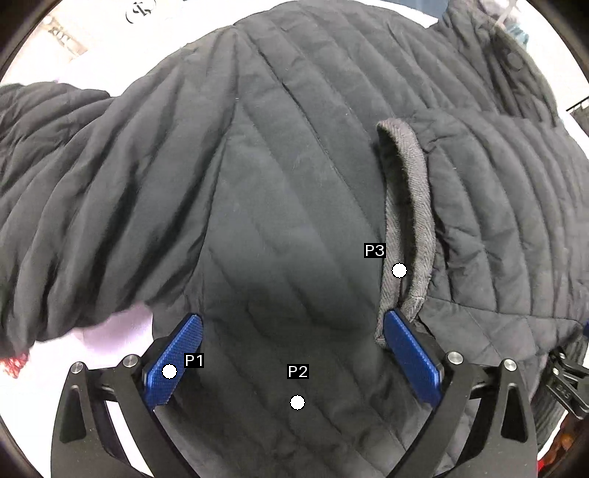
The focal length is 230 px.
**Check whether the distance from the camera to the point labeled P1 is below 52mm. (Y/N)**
N

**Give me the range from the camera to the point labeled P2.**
99mm

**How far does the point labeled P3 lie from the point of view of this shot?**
106mm

